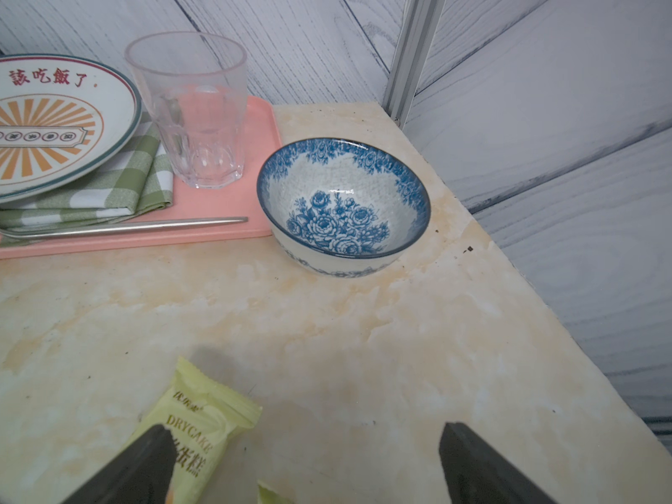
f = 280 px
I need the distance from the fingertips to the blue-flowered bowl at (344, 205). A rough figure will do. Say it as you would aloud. sixteen centimetres
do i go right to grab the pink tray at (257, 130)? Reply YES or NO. NO
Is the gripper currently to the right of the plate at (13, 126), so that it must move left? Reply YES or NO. YES
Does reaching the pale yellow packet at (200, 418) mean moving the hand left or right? left
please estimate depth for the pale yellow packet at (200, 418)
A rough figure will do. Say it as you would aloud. thirteen centimetres
